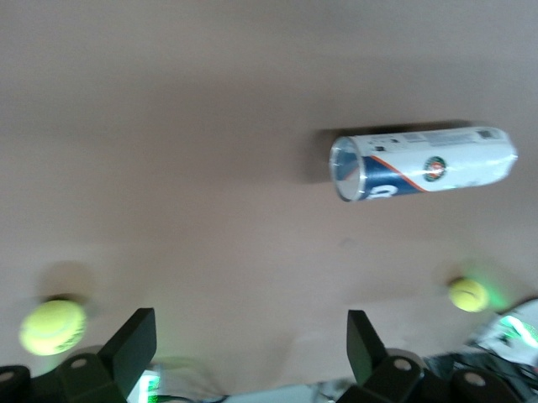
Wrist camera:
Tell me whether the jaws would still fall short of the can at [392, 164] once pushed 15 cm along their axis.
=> yes
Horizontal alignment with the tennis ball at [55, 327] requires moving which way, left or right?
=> I'm going with left.
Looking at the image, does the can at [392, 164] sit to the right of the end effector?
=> yes
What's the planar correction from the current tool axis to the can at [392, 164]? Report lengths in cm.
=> Shift 14.0 cm right and 9.0 cm up.
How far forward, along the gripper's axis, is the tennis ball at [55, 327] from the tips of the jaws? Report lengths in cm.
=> 23.4 cm in the pointing direction.
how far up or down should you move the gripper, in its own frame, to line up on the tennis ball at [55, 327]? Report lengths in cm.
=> The gripper should go 11.3 cm down.
